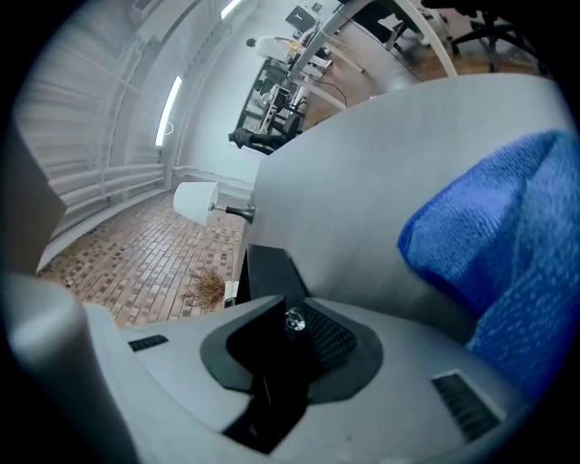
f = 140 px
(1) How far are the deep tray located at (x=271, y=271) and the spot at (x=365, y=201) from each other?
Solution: 11.4 centimetres.
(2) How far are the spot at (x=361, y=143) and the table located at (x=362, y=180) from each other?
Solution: 4.0 centimetres.
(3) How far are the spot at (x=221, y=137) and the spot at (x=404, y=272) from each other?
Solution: 378.8 centimetres.
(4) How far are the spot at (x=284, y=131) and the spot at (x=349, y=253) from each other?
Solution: 187.9 centimetres.
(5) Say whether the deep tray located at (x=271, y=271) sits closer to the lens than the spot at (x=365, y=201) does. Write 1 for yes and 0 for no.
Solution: 0
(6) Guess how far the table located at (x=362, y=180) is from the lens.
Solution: 10.3 centimetres.
